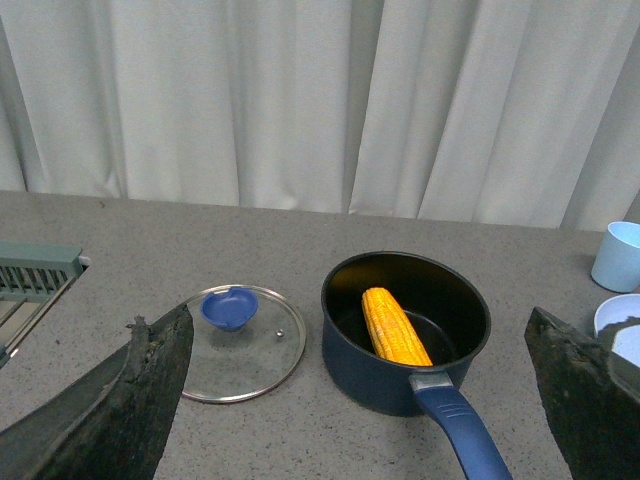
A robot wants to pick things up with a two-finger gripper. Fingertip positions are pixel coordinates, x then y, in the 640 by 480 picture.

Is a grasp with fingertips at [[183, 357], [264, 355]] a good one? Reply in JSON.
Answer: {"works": false, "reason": "misses"}

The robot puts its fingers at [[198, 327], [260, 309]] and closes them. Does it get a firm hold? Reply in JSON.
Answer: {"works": true}

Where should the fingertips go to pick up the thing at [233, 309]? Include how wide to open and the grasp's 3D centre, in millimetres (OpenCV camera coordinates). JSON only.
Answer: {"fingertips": [[194, 330], [267, 320]], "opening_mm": 81, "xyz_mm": [-98, 88, 445]}

